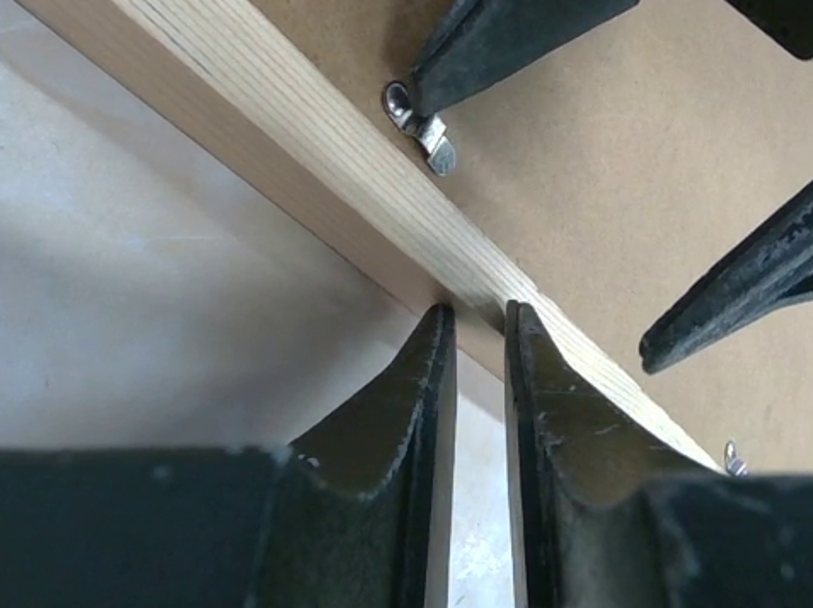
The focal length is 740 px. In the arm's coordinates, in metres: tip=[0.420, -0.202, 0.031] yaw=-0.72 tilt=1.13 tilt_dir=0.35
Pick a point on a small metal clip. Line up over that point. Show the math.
Small metal clip: pixel (423, 130)
Going straight down, the gripper lands at: (479, 323)
Offset right in the image ~ -0.013 m
Offset up in the image ~ 0.038 m
Image right, in the arm's axes = (cos(yaw), sin(yaw)) = (cos(-0.72), sin(-0.72)) = (0.752, -0.659)
Image up, in the arm's axes = (-sin(yaw), cos(yaw)) = (0.659, 0.752)
Move = offset right * image right + offset up * image up = -0.013 * (0.752, -0.659) + 0.038 * (0.659, 0.752) = (0.015, 0.037) m
New position = tip + move = (0.420, -0.202) + (0.015, 0.037) = (0.435, -0.165) m
Distance to move = sqrt(0.015**2 + 0.037**2) = 0.040 m
Already lined up (within 0.02 m)? 0.040 >= 0.02, so no
